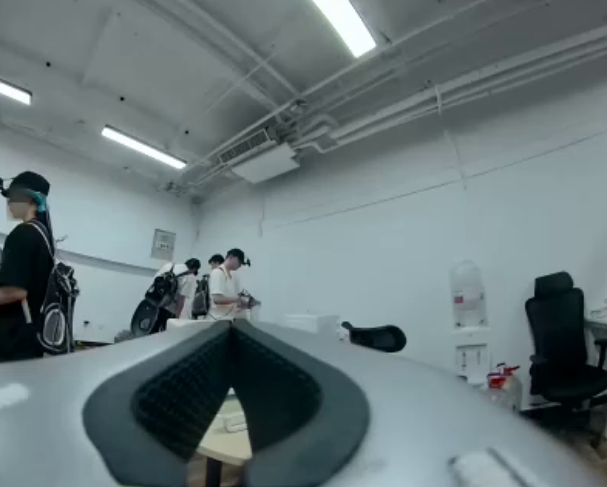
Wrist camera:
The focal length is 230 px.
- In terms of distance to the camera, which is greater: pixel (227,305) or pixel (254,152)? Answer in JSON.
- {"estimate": "pixel (254,152)"}
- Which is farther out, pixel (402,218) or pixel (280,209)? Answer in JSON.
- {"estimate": "pixel (280,209)"}
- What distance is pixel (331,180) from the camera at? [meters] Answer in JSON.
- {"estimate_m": 3.0}
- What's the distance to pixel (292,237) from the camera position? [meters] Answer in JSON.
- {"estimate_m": 3.2}
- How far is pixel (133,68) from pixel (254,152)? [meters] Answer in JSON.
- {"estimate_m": 1.8}
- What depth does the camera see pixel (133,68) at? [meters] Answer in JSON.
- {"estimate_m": 1.7}
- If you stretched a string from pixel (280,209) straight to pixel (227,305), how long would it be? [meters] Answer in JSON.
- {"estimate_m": 1.7}
